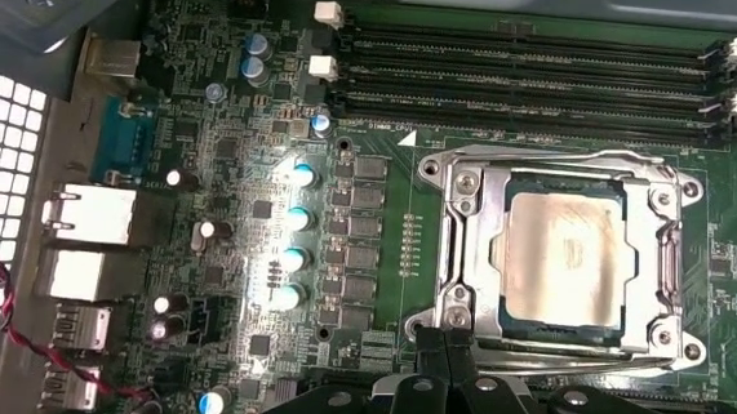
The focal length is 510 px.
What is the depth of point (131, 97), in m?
0.187
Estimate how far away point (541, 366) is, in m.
0.168
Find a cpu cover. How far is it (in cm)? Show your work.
Position in the image: (471, 252)
Edges: (553, 373), (561, 154)
Span in pixels = sqrt((561 - 553)^2 + (373 - 154)^2) = 219 px
Physical span: about 7.5 cm
Distance from the camera = focal length * physical span / span in pixels = 510 * 7.5 / 219 = 17.5 cm
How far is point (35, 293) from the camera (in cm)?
15.0
